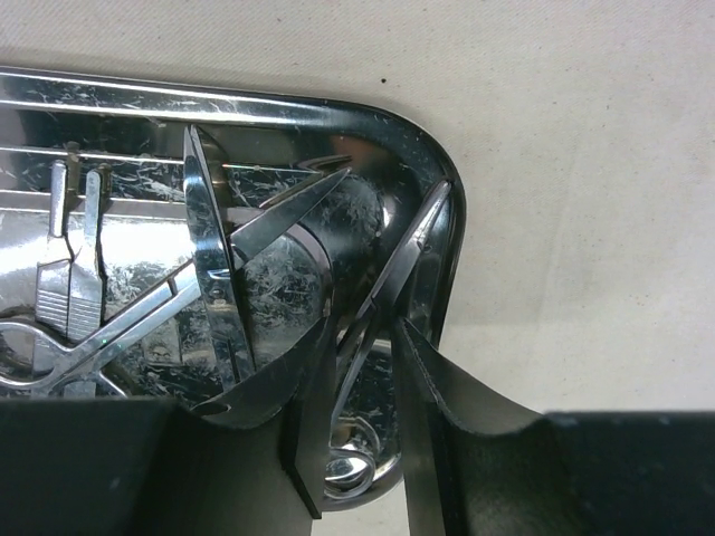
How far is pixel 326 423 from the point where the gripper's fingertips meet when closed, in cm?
3.6

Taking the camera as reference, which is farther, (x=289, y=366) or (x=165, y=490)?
(x=289, y=366)

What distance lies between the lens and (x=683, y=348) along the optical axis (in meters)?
0.164

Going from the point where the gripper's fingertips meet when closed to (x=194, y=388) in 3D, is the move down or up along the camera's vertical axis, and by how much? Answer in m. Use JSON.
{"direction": "down", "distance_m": 0.022}

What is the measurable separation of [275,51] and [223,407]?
3.32 inches

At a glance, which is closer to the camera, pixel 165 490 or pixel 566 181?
pixel 165 490

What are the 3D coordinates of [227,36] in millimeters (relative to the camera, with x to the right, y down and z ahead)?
(-34, -58, 105)

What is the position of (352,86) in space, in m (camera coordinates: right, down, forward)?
(-0.004, -0.048, 0.113)

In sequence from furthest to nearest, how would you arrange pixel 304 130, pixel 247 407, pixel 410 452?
1. pixel 304 130
2. pixel 410 452
3. pixel 247 407

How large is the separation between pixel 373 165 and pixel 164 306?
3.11 inches

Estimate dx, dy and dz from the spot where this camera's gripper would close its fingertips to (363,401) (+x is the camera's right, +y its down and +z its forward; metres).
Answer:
(0.000, 0.029, 0.013)

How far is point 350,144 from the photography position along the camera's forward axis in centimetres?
11.8

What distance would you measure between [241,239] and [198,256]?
0.046ft

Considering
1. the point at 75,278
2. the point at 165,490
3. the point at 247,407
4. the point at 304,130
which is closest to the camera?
the point at 165,490

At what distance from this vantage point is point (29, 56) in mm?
105

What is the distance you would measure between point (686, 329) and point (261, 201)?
15.7 centimetres

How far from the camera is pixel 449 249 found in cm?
13.1

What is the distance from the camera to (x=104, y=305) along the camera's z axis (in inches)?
5.56

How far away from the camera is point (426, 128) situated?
12.0cm

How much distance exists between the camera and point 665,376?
0.170 metres

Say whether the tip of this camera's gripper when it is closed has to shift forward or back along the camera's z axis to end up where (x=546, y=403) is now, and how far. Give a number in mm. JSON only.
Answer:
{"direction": "forward", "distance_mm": 24}

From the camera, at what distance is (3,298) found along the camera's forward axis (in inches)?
5.43

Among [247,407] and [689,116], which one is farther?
[689,116]

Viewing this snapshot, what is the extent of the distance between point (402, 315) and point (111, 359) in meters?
0.099

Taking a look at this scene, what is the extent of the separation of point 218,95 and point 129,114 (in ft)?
0.080

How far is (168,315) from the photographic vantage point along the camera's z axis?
0.140 m

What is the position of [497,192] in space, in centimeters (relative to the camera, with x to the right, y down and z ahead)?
(3.9, -2.4, 13.0)
